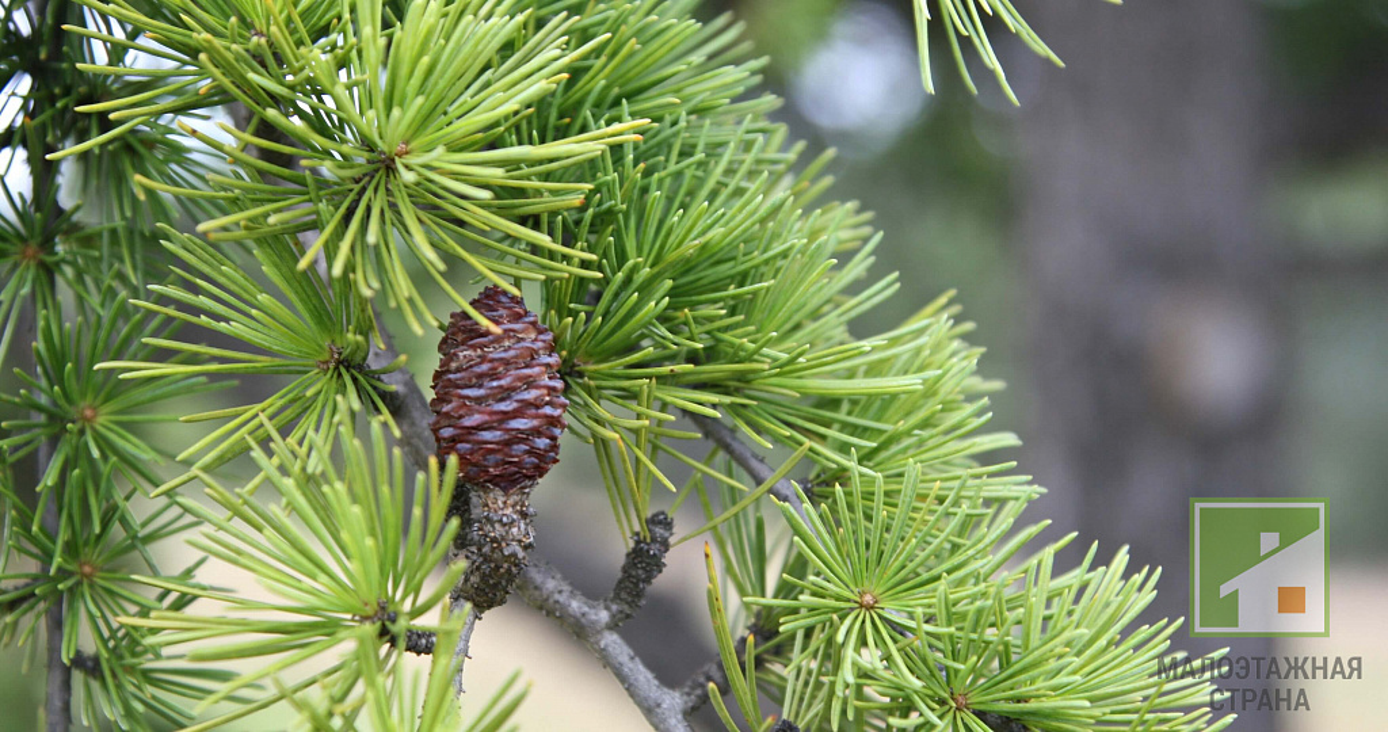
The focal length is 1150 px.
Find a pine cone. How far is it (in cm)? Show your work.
Location: (496, 435)
Edges: (490, 607), (499, 288)
Size in pixels = sqrt((499 - 490)^2 + (607 - 288)^2) = 319 px
Real size ≈ 4.7 cm
Depth = focal length * real size / size in pixels = 1150 * 4.7 / 319 = 16.9 cm
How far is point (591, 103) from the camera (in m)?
0.20
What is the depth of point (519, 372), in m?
0.17
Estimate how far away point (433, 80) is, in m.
0.15
